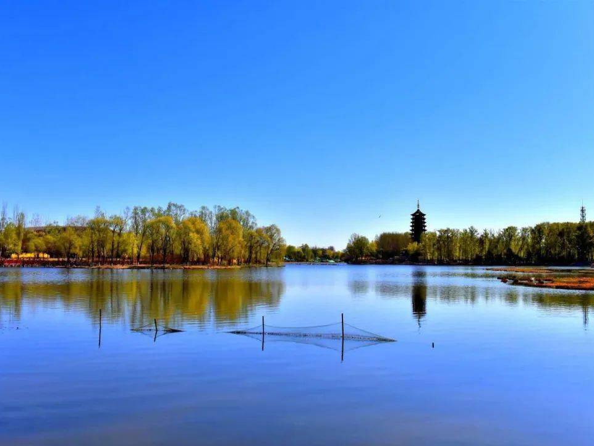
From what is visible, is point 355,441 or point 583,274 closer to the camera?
point 355,441

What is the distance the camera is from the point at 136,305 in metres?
33.9

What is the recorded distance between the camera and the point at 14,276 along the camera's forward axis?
202ft

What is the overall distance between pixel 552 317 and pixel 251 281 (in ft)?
130

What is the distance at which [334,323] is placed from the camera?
2778cm

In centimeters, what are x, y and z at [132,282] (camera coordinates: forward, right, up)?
(5480, -2019, -730)

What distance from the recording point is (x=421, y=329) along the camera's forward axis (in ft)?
84.3

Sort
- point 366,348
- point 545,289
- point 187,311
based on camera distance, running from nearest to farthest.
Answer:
point 366,348, point 187,311, point 545,289

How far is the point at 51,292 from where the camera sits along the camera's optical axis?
4165cm

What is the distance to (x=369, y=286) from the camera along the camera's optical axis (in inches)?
2256

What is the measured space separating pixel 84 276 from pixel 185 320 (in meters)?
45.8

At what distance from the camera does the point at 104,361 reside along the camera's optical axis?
57.2 ft

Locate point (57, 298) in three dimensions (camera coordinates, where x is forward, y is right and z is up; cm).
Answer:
(3689, -1973, -623)

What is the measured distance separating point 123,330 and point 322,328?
35.2 feet

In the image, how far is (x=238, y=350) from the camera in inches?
763

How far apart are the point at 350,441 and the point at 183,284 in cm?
4469

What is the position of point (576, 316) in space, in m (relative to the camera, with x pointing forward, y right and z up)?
(30.59, 19.44, -6.50)

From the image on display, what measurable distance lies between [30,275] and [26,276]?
1696mm

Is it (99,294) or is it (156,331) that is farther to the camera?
(99,294)

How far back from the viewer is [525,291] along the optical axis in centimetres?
4780

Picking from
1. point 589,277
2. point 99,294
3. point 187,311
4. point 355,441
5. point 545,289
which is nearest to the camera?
point 355,441

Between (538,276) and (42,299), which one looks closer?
(42,299)

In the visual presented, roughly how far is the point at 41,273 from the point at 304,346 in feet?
210
